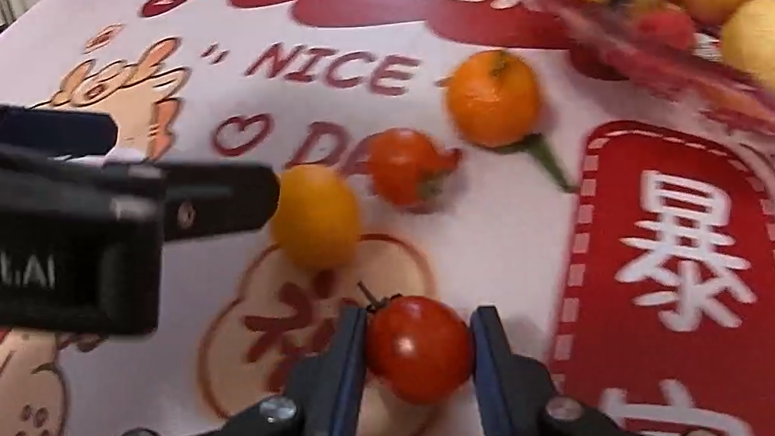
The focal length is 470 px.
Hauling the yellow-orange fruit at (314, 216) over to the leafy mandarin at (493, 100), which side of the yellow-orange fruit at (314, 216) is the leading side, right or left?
right
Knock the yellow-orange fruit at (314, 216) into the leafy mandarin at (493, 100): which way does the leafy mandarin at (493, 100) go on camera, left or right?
right
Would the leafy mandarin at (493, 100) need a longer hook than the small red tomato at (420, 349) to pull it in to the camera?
yes
